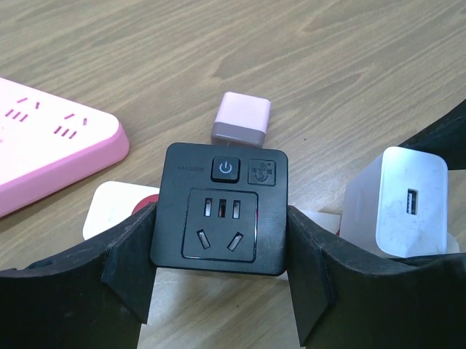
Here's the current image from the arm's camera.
Query: If someone pokes the left side of the black square socket adapter at (220, 222) from the camera's perspective, does it slide farther or closer with respect to the white charger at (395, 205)?
Result: Closer.
Query: Relative to the gripper in the camera image, which side does the white charger leave unoccupied, left or right?
Result: Left.
Query: After a 180-degree roll of the camera about its lens axis, is the pink adapter at (57, 141) pictured to the right or left of the black square socket adapter at (220, 222)?
Result: Right.
Query: Would the pink adapter at (57, 141) survive a crop that discards the right half of the image?
Result: Yes.
